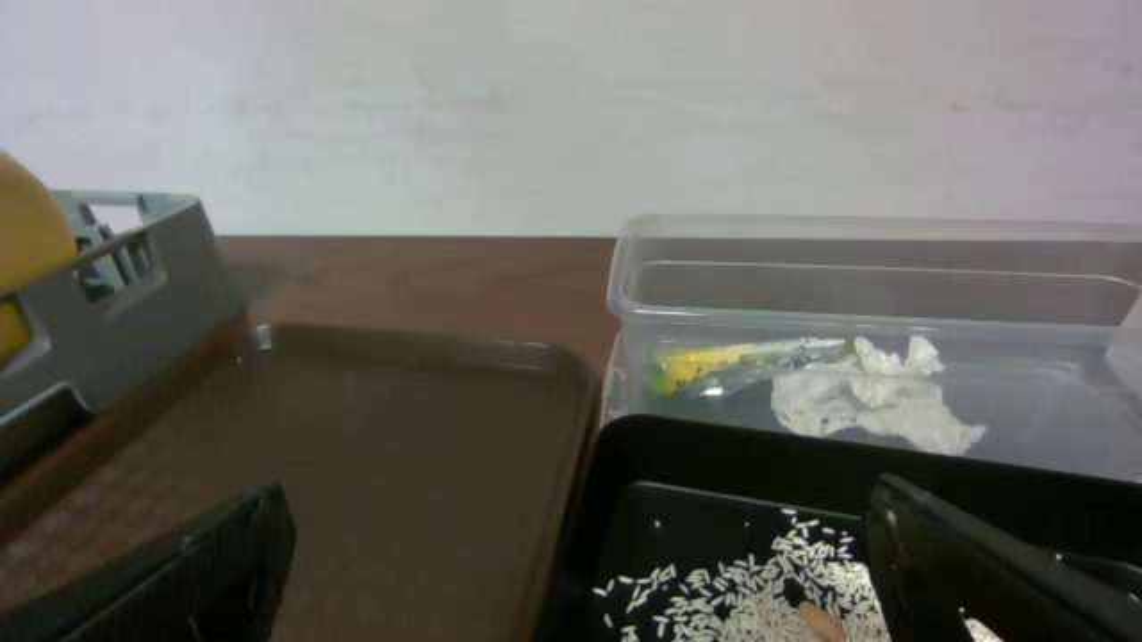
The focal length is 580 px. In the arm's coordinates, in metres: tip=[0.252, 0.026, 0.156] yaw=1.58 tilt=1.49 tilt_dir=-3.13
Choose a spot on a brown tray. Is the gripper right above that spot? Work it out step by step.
Brown tray: pixel (418, 430)
Spot straight below the gripper: below the image
Gap right in the image ≈ -0.103 m
Gap up in the image ≈ 0.217 m
Image right, in the arm's axes = (cos(yaw), sin(yaw)) = (cos(1.58), sin(1.58)) = (-0.009, 1.000)
Image up, in the arm's axes = (-sin(yaw), cos(yaw)) = (-1.000, -0.009)
Move = gap right × image right + gap up × image up = -0.103 × (-0.009, 1.000) + 0.217 × (-1.000, -0.009) = (-0.216, -0.105) m
Goal = tip + move = (0.252, 0.026) + (-0.216, -0.105) = (0.036, -0.079) m
Length of the move = √((-0.216)² + (-0.105)²) = 0.240 m
Lined up (within 0.02 m)? 0.240 ≥ 0.02, so no
